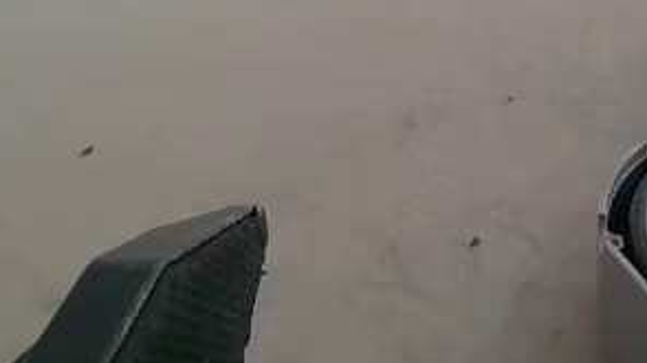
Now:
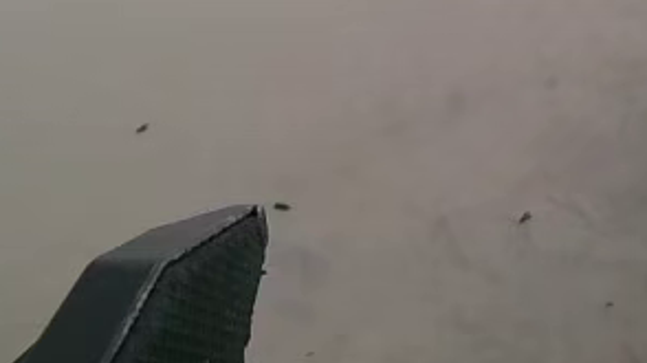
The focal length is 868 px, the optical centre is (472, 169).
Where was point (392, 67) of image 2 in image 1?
[347, 84]
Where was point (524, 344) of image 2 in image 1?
out of view
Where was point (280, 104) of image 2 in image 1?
[230, 124]
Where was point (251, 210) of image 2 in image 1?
on the gripper
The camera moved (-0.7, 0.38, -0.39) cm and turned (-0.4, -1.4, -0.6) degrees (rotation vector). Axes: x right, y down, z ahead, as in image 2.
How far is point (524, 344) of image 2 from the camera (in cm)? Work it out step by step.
Same point in image 1: out of view, so can't triangulate
Depth by eye ≈ 16.0 cm
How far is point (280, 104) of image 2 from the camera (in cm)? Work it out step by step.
Same point in image 1: (230, 124)
Lens distortion: small
Without the rotation = (230, 124) rotated by (0.4, 1.4, 0.6) degrees = (253, 116)
Disparity in x = 253 - 280 = -27 px
Pixels from centre = 253 - 472 = -219 px
Depth = (focal length · move right - pixels from centre · move ahead) / disparity = (868 · (-0.7) - (-219) · (-0.39)) / (-27) = (-607.6 - 85.41) / (-27) = -693.01 / (-27) = 25.7 cm
